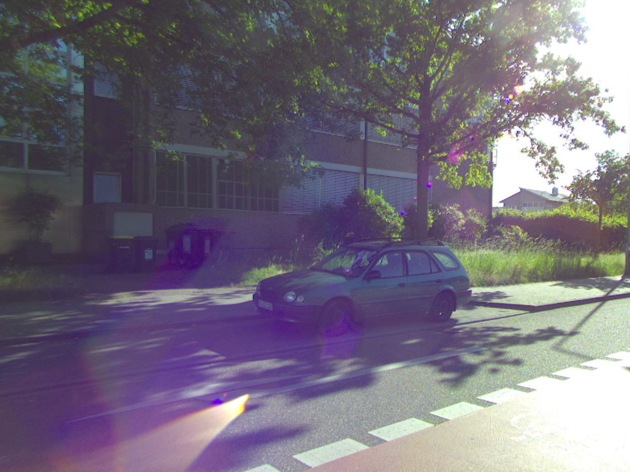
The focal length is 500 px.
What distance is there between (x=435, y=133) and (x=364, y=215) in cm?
426

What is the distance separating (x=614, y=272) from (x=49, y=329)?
18779 millimetres

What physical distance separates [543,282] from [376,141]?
1303 cm

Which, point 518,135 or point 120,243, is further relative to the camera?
point 518,135

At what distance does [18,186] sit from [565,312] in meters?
16.5

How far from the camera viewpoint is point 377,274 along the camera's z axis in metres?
9.36

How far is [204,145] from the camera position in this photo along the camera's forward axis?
67.6ft

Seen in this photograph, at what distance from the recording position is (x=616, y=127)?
51.0 ft

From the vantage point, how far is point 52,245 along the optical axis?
1763cm

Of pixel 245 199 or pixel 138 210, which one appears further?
pixel 245 199

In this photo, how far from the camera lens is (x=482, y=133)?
634 inches

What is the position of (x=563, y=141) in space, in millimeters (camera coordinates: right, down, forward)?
(8047, -2950, 15475)

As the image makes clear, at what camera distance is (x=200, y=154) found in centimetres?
2070

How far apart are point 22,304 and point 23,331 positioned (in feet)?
6.80

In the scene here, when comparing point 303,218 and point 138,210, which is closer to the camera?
point 138,210

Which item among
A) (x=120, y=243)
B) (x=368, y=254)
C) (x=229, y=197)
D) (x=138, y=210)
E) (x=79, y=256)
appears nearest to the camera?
(x=368, y=254)

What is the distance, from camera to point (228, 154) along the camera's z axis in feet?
30.0

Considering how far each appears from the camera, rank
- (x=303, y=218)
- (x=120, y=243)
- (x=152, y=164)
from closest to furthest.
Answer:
(x=120, y=243), (x=152, y=164), (x=303, y=218)

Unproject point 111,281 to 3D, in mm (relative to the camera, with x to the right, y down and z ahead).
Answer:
(-4825, 1051, 12644)

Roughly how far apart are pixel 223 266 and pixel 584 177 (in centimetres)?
1824

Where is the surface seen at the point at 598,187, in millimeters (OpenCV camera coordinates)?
(13839, -2292, 23172)

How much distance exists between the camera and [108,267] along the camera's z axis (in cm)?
1541

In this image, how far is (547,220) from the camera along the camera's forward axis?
2745 cm
